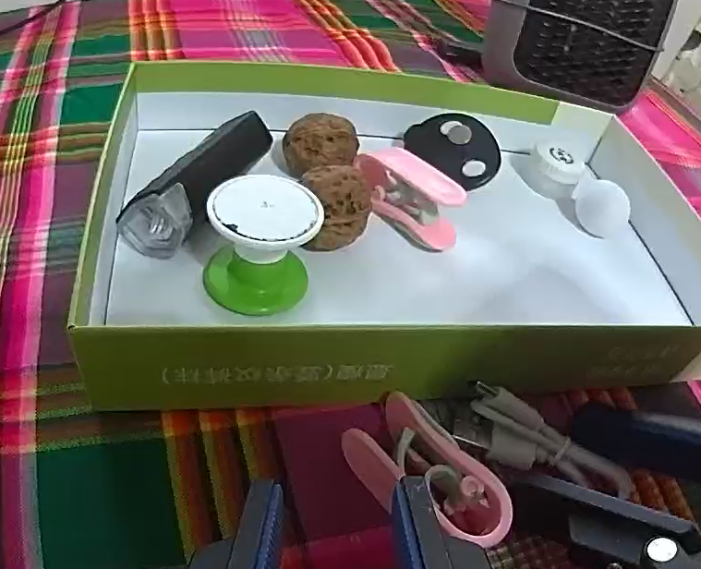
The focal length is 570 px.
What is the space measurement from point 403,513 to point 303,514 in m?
0.045

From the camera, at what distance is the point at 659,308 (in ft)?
0.735

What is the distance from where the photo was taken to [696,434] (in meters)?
0.136

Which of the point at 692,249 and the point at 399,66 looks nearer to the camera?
the point at 692,249

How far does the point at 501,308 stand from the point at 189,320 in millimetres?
109

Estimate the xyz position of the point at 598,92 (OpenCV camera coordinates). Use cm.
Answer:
(15.9, -12.7, 32.9)

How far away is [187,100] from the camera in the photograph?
231 mm

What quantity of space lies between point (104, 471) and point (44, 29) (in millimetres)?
319

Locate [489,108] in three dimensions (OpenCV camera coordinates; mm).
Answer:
(67, -86, 261)

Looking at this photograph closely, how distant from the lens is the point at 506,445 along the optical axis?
0.153 meters

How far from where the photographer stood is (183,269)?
0.600 ft

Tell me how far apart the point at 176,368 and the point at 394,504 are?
6.2cm

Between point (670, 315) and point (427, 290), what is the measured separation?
117 millimetres

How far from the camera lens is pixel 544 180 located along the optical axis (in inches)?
10.08

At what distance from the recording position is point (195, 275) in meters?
0.182

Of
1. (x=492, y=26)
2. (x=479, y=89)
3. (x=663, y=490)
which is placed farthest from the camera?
(x=492, y=26)

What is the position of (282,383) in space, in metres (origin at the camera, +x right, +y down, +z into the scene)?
(-0.018, 0.026, 0.147)

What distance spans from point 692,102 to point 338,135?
0.769 meters

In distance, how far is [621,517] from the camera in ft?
0.377

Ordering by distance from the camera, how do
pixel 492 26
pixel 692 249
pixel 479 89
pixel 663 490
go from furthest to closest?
pixel 492 26
pixel 479 89
pixel 692 249
pixel 663 490

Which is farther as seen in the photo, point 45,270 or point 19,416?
point 45,270

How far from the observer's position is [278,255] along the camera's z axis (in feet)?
0.553
